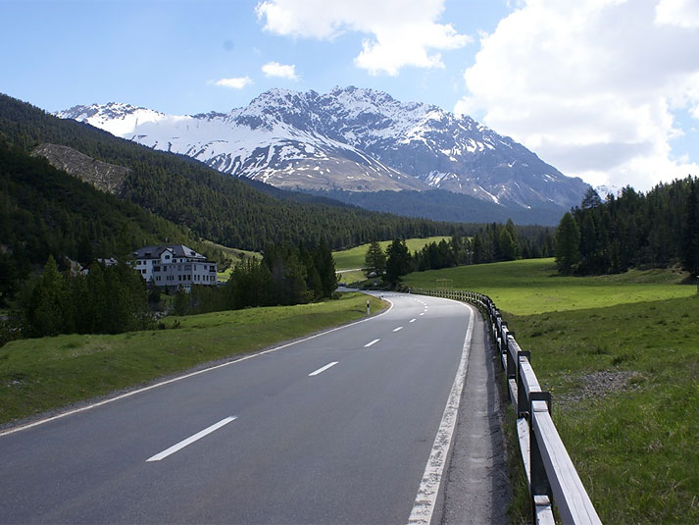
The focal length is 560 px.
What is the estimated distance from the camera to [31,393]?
1159cm

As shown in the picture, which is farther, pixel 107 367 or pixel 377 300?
pixel 377 300

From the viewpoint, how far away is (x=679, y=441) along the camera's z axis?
6.13m

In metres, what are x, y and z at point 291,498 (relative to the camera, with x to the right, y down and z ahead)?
(-0.56, 2.29, 5.48)

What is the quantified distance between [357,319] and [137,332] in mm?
15136

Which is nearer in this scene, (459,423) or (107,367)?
(459,423)

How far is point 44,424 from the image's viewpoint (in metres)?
9.31

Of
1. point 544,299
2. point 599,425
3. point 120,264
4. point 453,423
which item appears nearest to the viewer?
point 599,425

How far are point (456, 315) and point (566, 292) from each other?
37.2 meters

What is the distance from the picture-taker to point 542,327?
23.9 meters

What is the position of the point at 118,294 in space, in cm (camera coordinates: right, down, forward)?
(-1537, 216, 3776)

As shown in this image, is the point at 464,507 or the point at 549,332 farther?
the point at 549,332

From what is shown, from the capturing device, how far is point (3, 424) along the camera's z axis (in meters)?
9.53

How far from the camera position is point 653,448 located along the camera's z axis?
19.7 ft

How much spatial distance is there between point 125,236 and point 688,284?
69879 mm

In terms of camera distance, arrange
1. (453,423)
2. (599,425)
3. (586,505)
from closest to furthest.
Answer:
(586,505) < (599,425) < (453,423)

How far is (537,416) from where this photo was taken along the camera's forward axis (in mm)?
4361

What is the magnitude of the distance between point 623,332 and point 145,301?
40.0 m

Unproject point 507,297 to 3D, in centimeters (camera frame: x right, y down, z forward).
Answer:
(1854, 416, 6576)

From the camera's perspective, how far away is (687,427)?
6.57m

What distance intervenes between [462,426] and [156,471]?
4.46 metres

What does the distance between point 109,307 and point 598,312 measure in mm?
30110

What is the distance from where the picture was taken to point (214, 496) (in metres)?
5.56
